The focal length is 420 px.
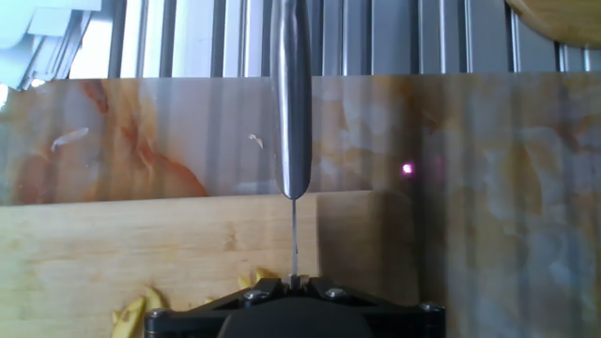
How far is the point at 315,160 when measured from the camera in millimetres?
330

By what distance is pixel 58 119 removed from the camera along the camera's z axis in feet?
1.080

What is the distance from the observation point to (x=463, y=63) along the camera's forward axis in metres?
0.348

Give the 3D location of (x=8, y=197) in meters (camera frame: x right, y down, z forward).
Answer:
(-0.221, 0.024, 0.320)

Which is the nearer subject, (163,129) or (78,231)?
(78,231)

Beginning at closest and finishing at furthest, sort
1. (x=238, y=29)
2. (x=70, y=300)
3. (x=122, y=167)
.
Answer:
1. (x=70, y=300)
2. (x=122, y=167)
3. (x=238, y=29)

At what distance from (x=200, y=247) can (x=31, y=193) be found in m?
0.138

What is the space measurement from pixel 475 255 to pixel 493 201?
0.146ft

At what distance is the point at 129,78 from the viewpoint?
33.6 centimetres

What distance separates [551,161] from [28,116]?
0.409 meters

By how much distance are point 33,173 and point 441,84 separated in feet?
1.065

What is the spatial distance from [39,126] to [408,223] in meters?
0.289

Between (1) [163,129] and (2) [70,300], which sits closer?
(2) [70,300]

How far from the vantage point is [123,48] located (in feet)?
1.120

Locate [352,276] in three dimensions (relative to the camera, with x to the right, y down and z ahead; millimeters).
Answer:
(35, 79, 301)

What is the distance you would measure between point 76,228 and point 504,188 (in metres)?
0.319

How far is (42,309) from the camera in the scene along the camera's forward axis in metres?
0.291

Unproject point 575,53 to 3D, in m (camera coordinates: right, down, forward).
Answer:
(0.224, -0.092, 0.351)

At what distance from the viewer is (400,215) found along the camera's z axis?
1.016 ft

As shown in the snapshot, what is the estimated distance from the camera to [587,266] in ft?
1.066

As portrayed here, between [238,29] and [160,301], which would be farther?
[238,29]

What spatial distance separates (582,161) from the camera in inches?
13.25

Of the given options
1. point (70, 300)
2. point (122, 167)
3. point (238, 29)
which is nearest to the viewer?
point (70, 300)
